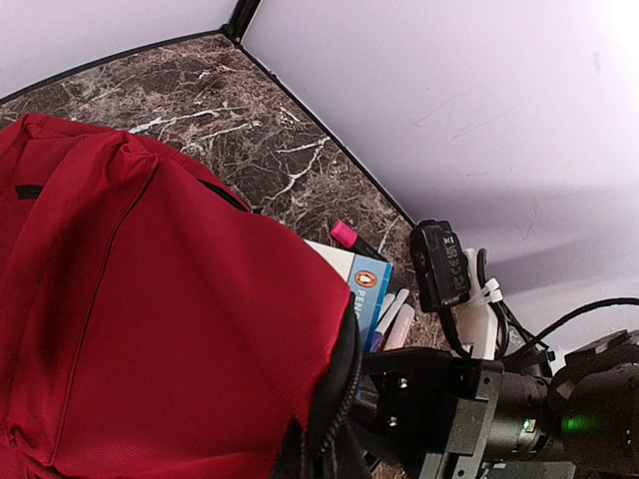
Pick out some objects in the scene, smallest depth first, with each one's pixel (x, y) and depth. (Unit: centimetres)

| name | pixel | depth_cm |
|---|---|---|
| blue and white book | [368, 278] | 19.5 |
| pink capped marker | [341, 233] | 45.3 |
| white pen | [401, 296] | 46.3 |

